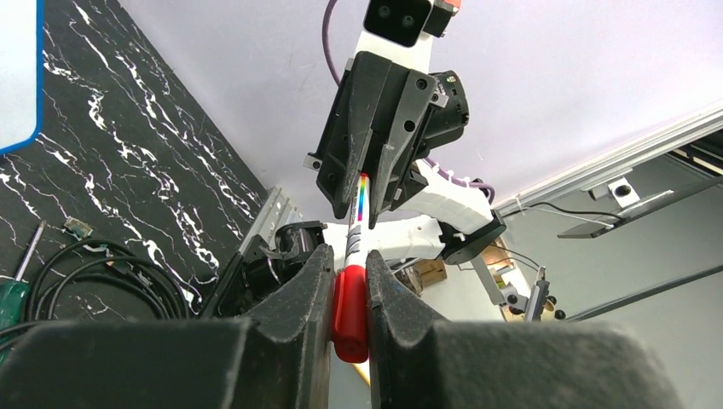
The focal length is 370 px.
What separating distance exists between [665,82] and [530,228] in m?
2.758

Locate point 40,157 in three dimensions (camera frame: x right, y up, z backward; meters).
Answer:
(-0.332, 0.054, -0.384)

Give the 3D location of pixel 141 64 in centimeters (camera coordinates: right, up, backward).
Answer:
(-35.5, 24.0, -60.8)

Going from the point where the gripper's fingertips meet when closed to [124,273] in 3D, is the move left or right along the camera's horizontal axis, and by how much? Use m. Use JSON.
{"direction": "left", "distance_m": 0.251}

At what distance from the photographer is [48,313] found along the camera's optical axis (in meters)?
0.317

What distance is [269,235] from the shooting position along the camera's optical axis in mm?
721

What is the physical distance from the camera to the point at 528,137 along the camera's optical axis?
2.374ft

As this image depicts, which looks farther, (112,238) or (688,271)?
(688,271)

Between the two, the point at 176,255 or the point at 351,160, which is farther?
the point at 176,255

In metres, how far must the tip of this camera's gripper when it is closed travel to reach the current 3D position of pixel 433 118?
0.242

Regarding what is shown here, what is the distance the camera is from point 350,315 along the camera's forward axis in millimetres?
117

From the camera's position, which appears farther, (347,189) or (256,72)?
(256,72)

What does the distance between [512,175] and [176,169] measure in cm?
63.5

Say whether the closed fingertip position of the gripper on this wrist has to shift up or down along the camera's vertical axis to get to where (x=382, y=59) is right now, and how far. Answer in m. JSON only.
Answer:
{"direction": "up", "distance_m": 0.121}

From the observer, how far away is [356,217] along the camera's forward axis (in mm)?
186

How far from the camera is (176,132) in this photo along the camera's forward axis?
605 millimetres

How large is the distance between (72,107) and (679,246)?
3.550 meters

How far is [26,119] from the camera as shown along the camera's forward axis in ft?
1.117

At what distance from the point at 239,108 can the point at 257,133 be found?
6.0 centimetres

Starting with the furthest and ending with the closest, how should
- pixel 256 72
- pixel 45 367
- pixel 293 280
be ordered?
pixel 256 72 → pixel 293 280 → pixel 45 367

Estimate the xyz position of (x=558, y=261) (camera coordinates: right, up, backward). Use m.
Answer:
(1.642, -0.425, -2.943)

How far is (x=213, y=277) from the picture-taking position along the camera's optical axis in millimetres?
530

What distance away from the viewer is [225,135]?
74.5 centimetres

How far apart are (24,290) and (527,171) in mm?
791

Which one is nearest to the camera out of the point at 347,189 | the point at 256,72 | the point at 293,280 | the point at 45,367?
the point at 45,367

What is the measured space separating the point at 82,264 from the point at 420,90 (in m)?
0.371

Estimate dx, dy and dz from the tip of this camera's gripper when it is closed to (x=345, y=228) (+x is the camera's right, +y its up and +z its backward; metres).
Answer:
(-0.011, -0.014, -0.414)
